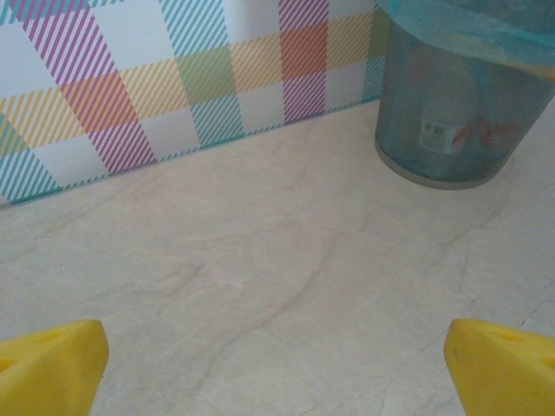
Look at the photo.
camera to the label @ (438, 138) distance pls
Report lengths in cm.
45.3 centimetres
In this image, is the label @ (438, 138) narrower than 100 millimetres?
yes
